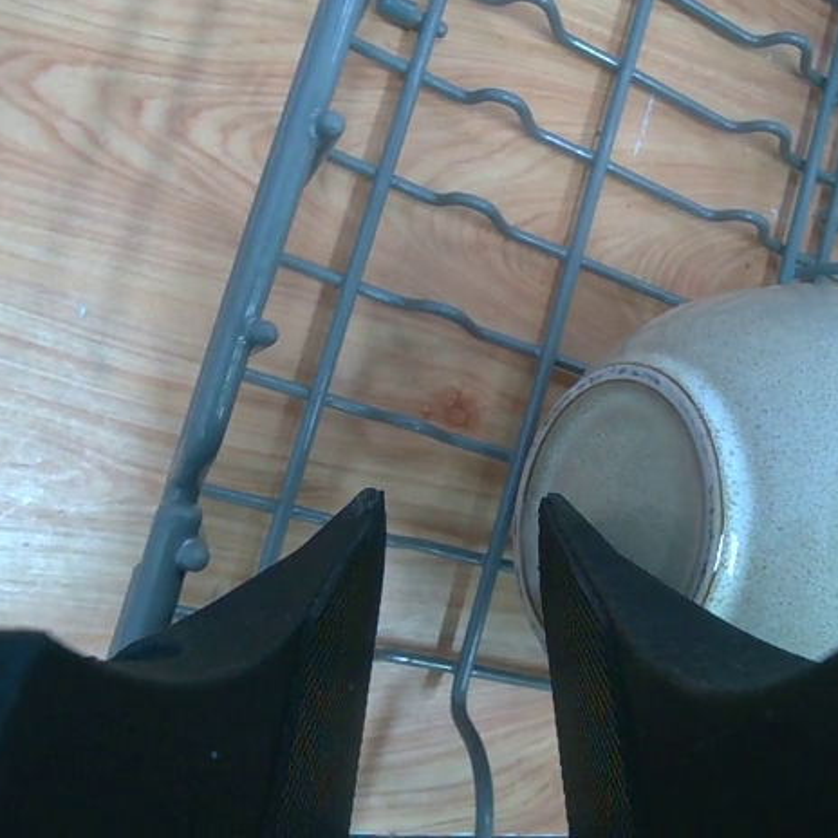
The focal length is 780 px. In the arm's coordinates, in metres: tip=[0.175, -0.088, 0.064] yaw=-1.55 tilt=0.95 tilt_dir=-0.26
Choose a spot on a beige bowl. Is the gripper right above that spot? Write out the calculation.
Beige bowl: pixel (822, 448)
Where the gripper would land: (378, 486)
Error right in the picture ≈ 0.040 m
Error up in the picture ≈ 0.013 m
Picture right, in the arm's axes = (cos(yaw), sin(yaw)) = (cos(-1.55), sin(-1.55)) = (0.021, -1.000)
Picture up, in the arm's axes = (-sin(yaw), cos(yaw)) = (1.000, 0.021)
Move = error right * picture right + error up * picture up = 0.040 * (0.021, -1.000) + 0.013 * (1.000, 0.021) = (0.014, -0.040) m
Goal = tip + move = (0.175, -0.088) + (0.014, -0.040) = (0.189, -0.128) m
Length of the move = sqrt(0.014^2 + (-0.040)^2) = 0.042 m
Lined up (within 0.02 m)? 0.042 >= 0.02, so no
